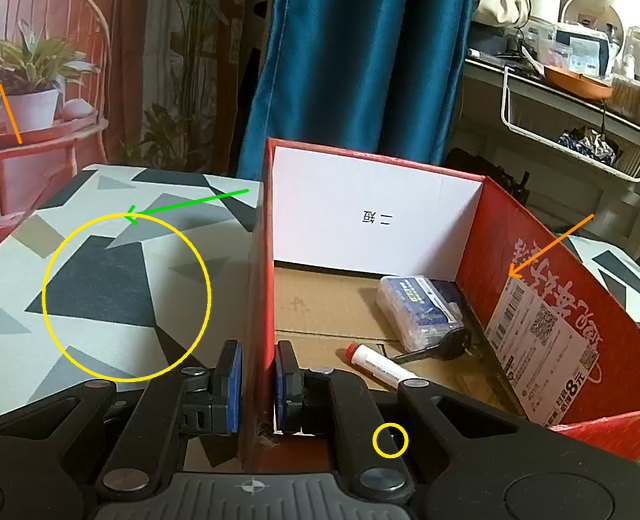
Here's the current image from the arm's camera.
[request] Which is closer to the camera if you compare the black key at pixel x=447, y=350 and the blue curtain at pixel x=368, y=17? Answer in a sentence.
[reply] The closer one is the black key.
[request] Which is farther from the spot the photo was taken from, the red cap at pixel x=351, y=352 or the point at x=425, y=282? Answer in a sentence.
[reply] That would be the point at x=425, y=282.
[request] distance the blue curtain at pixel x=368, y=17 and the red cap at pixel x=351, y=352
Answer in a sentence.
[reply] I'd say 17.3 inches.
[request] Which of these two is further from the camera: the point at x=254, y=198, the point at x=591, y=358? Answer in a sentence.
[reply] That's the point at x=254, y=198.
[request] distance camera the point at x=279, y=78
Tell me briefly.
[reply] 22.3 inches or so.
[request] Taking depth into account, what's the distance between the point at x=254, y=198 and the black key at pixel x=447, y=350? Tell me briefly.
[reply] 13.1 inches or so.
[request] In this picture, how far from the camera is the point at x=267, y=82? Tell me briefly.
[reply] 22.1 inches from the camera.
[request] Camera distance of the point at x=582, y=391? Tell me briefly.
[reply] About 9.7 inches from the camera.
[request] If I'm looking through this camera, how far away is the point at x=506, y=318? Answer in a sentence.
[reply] That's 14.3 inches.
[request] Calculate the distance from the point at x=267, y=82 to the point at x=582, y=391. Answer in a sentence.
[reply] They're about 20.5 inches apart.
